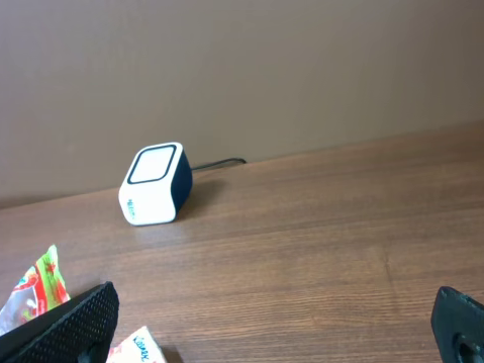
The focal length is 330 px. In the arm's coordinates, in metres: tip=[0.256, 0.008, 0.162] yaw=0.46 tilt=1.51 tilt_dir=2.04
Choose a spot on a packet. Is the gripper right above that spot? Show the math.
Packet: at (137, 349)
Where the gripper would land: below the image
Gap right in the image: about -0.146 m
Gap up in the image: about 0.101 m
Image right, in the arm's axes = (cos(yaw), sin(yaw)) = (cos(0.46), sin(0.46)) = (0.896, 0.444)
Image up, in the arm's axes = (-sin(yaw), cos(yaw)) = (-0.444, 0.896)
Move = gap right * image right + gap up * image up = -0.146 * (0.896, 0.444) + 0.101 * (-0.444, 0.896) = (-0.176, 0.026) m
Target = tip + move = (0.256, 0.008) + (-0.176, 0.026) = (0.080, 0.034) m
Distance to move = sqrt((-0.176)^2 + 0.026^2) = 0.178 m
Lined up (within 0.02 m)? 0.178 >= 0.02, so no
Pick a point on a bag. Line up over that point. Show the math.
Bag: at (16, 292)
Where the gripper would land: below the image
Gap right in the image: about -0.306 m
Gap up in the image: about 0.176 m
Image right, in the arm's axes = (cos(yaw), sin(yaw)) = (cos(0.46), sin(0.46)) = (0.896, 0.444)
Image up, in the arm's axes = (-sin(yaw), cos(yaw)) = (-0.444, 0.896)
Move = gap right * image right + gap up * image up = -0.306 * (0.896, 0.444) + 0.176 * (-0.444, 0.896) = (-0.352, 0.022) m
Target = tip + move = (0.256, 0.008) + (-0.352, 0.022) = (-0.096, 0.030) m
Distance to move = sqrt((-0.352)^2 + 0.022^2) = 0.353 m
Lined up to begin with (within 0.02 m)? 0.353 >= 0.02, so no
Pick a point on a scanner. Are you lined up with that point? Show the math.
Scanner: at (155, 184)
Where the gripper would land: below the image
Gap right in the image: about -0.210 m
Gap up in the image: about 0.358 m
Image right, in the arm's axes = (cos(yaw), sin(yaw)) = (cos(0.46), sin(0.46)) = (0.896, 0.444)
Image up, in the arm's axes = (-sin(yaw), cos(yaw)) = (-0.444, 0.896)
Move = gap right * image right + gap up * image up = -0.210 * (0.896, 0.444) + 0.358 * (-0.444, 0.896) = (-0.347, 0.228) m
Target = tip + move = (0.256, 0.008) + (-0.347, 0.228) = (-0.091, 0.236) m
Distance to move = sqrt((-0.347)^2 + 0.228^2) = 0.415 m
Lined up (within 0.02 m)? 0.415 >= 0.02, so no
